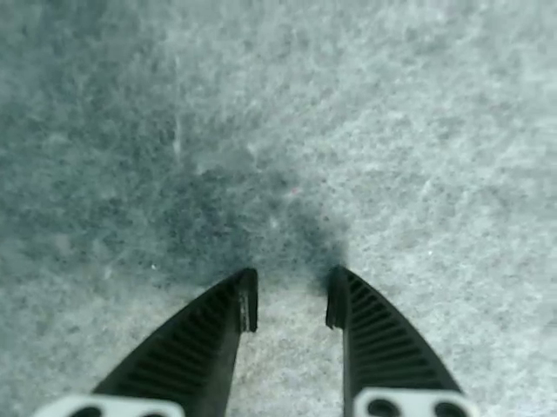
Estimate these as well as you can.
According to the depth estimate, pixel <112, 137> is 0.11 m from the camera.
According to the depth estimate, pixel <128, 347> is 0.13 m from the camera.
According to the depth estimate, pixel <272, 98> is 0.11 m from the camera.
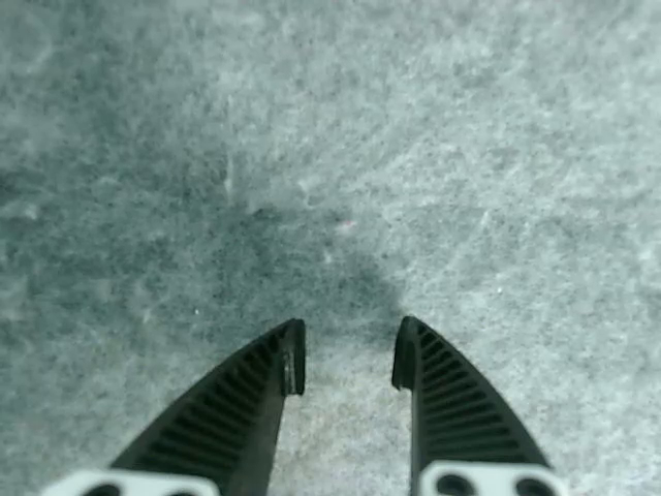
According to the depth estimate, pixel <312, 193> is 0.13 m from the camera.
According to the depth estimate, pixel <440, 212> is 0.13 m from the camera.
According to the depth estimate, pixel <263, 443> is 0.09 m from the camera.
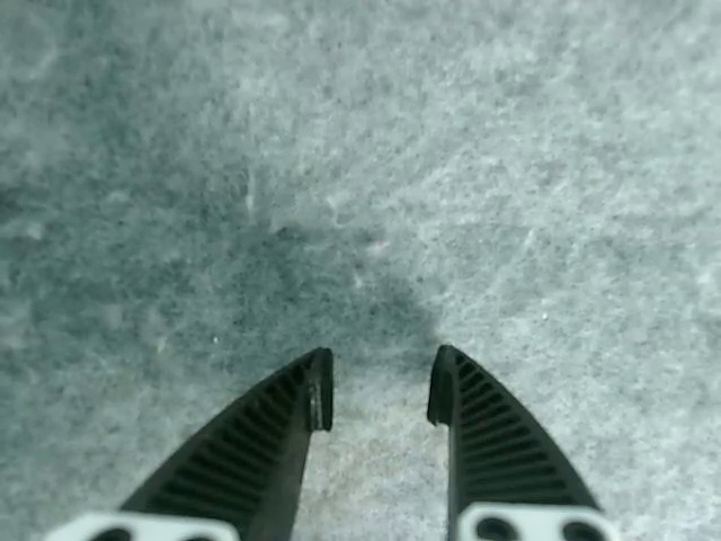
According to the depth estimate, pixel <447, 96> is 0.13 m from the camera.
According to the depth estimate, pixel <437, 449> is 0.14 m from the camera.
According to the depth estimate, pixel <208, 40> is 0.13 m from the camera.
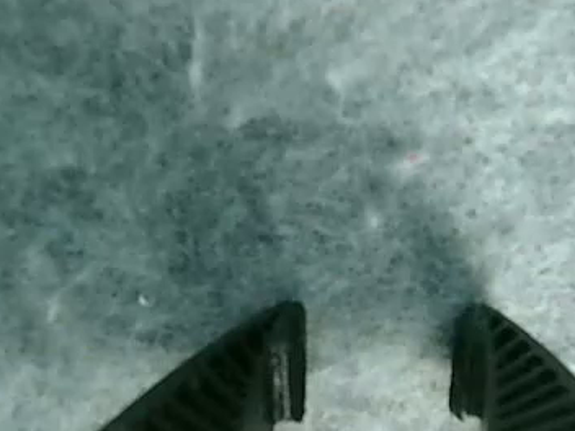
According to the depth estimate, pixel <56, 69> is 0.12 m from the camera.
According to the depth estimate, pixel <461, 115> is 0.11 m from the camera.
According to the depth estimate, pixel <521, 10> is 0.11 m from the camera.
